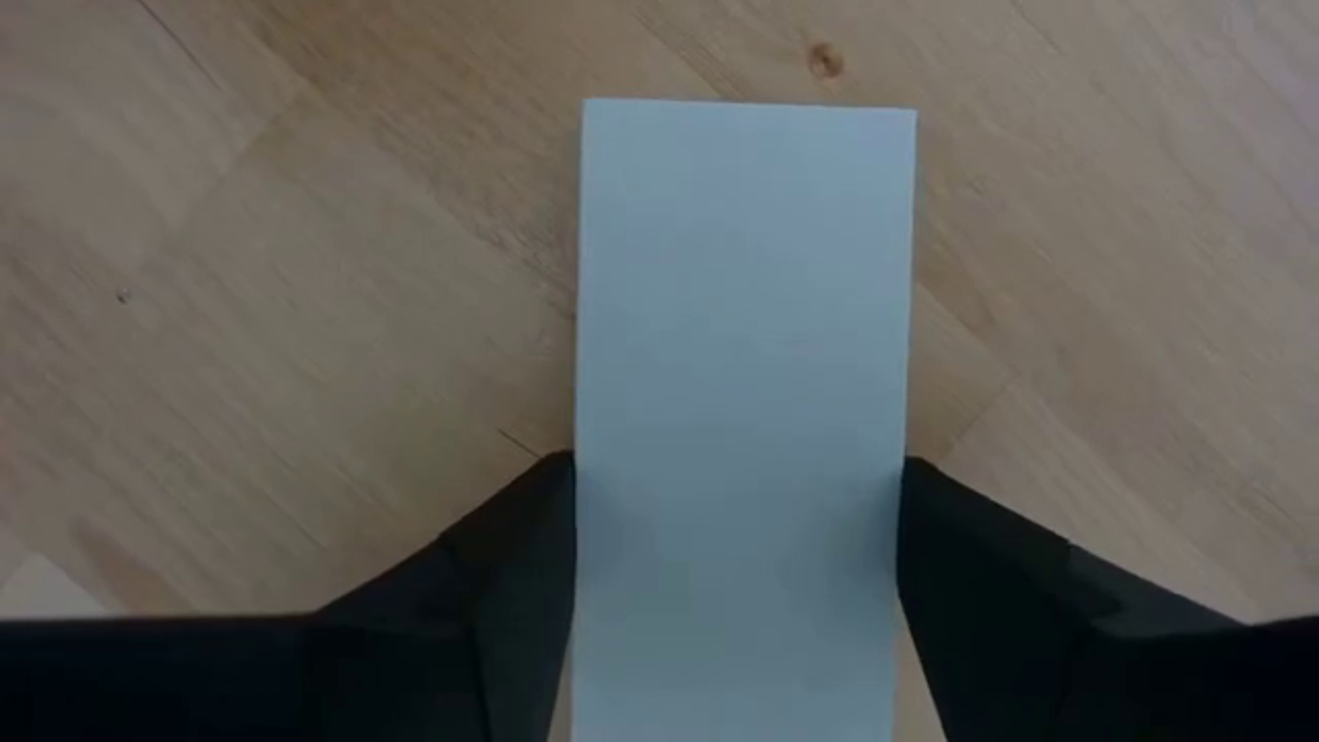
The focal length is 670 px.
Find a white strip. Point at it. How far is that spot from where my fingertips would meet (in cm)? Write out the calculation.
Where the fingertips would meet: pixel (728, 489), depth ≈ 10.9 cm
White strip: pixel (745, 299), depth ≈ 9.6 cm
Ahead = object depth - fingertip depth = 9.6 - 10.9 = -1.3 cm
Right of the fingertips ≈ 0.1 cm
Down from the fingertips ≈ -2.9 cm
Distance = √(ahead² + right² + down²) = √((-1.3)² + 0.1² + (-2.9)²) = 3.2 cm
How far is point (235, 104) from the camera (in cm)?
10.1
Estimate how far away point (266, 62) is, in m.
0.101
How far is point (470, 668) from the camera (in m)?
0.058
